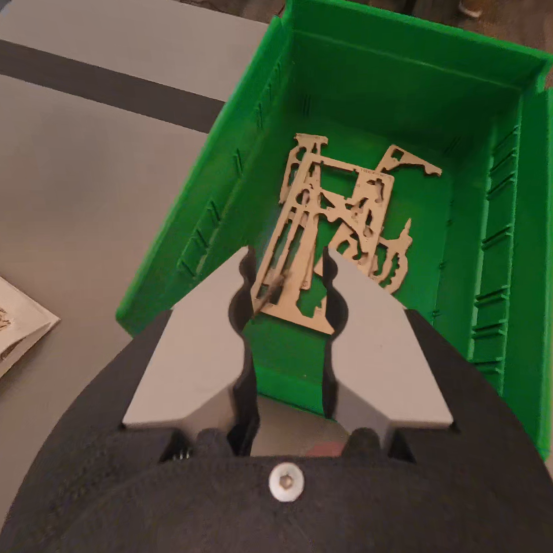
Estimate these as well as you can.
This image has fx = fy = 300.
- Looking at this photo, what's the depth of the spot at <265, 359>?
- It's roughly 0.237 meters from the lens.
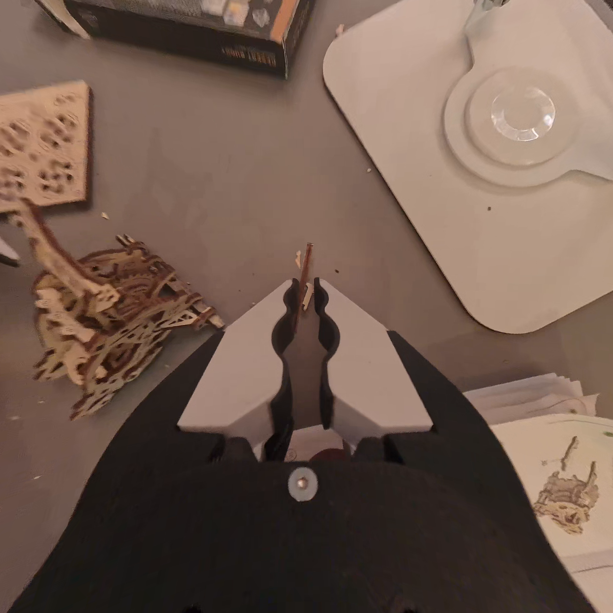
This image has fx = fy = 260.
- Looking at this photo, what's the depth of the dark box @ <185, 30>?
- It's roughly 0.166 meters from the lens.
